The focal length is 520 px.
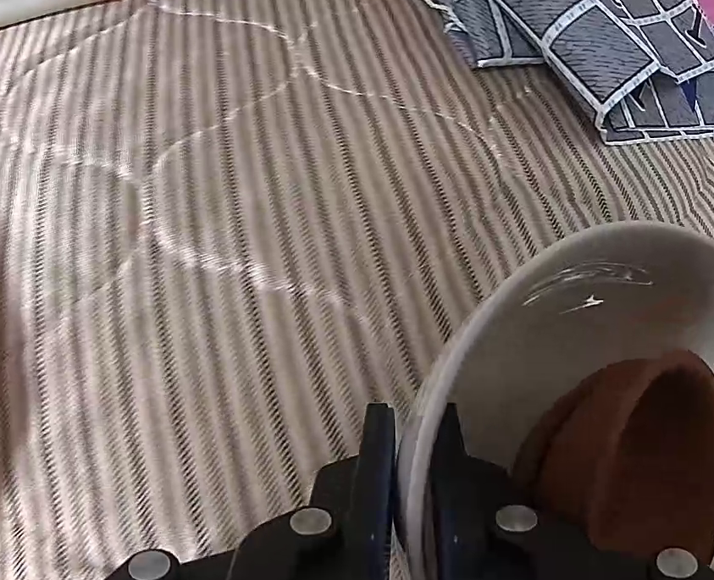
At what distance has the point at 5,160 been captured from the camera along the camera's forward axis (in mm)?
187

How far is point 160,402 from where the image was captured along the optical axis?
157 mm

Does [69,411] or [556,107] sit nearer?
[69,411]

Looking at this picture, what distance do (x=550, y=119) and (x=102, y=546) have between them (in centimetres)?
26.4

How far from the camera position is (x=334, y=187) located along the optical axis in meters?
0.201

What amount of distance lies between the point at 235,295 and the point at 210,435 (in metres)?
0.049

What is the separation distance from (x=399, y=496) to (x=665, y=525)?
0.260ft

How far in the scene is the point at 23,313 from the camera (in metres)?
0.161

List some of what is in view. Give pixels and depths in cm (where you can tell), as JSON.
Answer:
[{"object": "folded grey checked cloth", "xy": [612, 3]}, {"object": "brown bowl", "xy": [646, 477], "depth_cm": 11.3}]

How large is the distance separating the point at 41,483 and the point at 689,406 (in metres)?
0.191

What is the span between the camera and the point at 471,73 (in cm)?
24.8

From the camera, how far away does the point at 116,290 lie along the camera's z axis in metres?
0.171

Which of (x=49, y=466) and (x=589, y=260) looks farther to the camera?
(x=49, y=466)

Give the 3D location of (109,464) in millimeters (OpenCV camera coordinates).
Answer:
(-79, 54, 145)

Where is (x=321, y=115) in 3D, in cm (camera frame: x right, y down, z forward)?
(-1.6, -7.6, 21.8)

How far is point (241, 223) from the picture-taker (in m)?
0.188

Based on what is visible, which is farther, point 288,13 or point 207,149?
point 288,13

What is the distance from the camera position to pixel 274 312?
0.577ft
